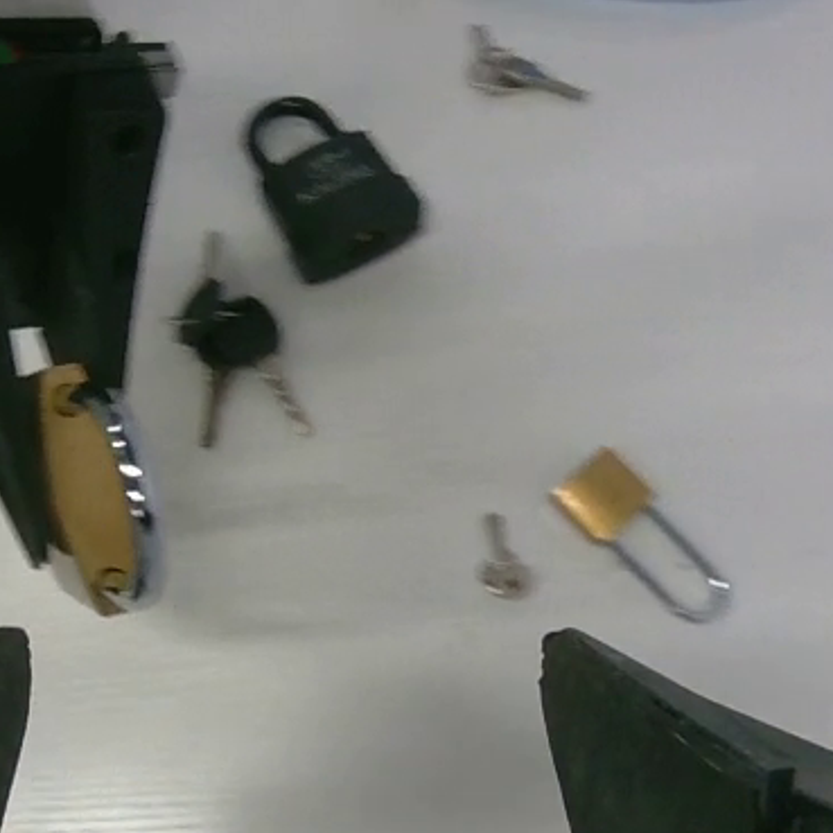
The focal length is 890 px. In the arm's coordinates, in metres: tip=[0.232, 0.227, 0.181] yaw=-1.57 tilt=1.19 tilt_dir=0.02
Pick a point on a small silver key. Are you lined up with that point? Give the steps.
Small silver key: at (504, 576)
Where the gripper would land if lowered straight down: (323, 746)
Offset right in the image ≈ 0.069 m
Offset up in the image ≈ 0.062 m
Image right, in the arm's axes = (cos(yaw), sin(yaw)) = (cos(-1.57), sin(-1.57)) = (0.001, -1.000)
Image up, in the arm's axes = (-sin(yaw), cos(yaw)) = (1.000, 0.001)
Move = offset right × image right + offset up × image up = 0.069 × (0.001, -1.000) + 0.062 × (1.000, 0.001) = (0.062, -0.069) m
Goal = tip + move = (0.232, 0.227) + (0.062, -0.069) = (0.294, 0.158) m
Distance to move = √(0.062² + (-0.069)²) = 0.093 m
Lined up (within 0.02 m)? 0.093 ≥ 0.02, so no
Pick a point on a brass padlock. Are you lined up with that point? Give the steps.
Brass padlock: at (606, 497)
Where the gripper would land if lowered straight down: (323, 746)
Offset right in the image ≈ 0.107 m
Offset up in the image ≈ 0.089 m
Image right, in the arm's axes = (cos(yaw), sin(yaw)) = (cos(-1.57), sin(-1.57)) = (0.001, -1.000)
Image up, in the arm's axes = (-sin(yaw), cos(yaw)) = (1.000, 0.001)
Move = offset right × image right + offset up × image up = 0.107 × (0.001, -1.000) + 0.089 × (1.000, 0.001) = (0.089, -0.107) m
Goal = tip + move = (0.232, 0.227) + (0.089, -0.107) = (0.321, 0.120) m
Distance to move = √(0.089² + (-0.107)²) = 0.139 m
Lined up (within 0.02 m)? 0.139 ≥ 0.02, so no
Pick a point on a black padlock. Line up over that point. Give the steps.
Black padlock: at (344, 211)
Where the gripper would land if lowered straight down: (323, 746)
Offset right in the image ≈ 0.012 m
Offset up in the image ≈ 0.203 m
Image right, in the arm's axes = (cos(yaw), sin(yaw)) = (cos(-1.57), sin(-1.57)) = (0.001, -1.000)
Image up, in the arm's axes = (-sin(yaw), cos(yaw)) = (1.000, 0.001)
Move = offset right × image right + offset up × image up = 0.012 × (0.001, -1.000) + 0.203 × (1.000, 0.001) = (0.203, -0.012) m
Goal = tip + move = (0.232, 0.227) + (0.203, -0.012) = (0.435, 0.215) m
Distance to move = √(0.203² + (-0.012)²) = 0.203 m
Lined up before the move (within 0.02 m)? 0.203 ≥ 0.02, so no
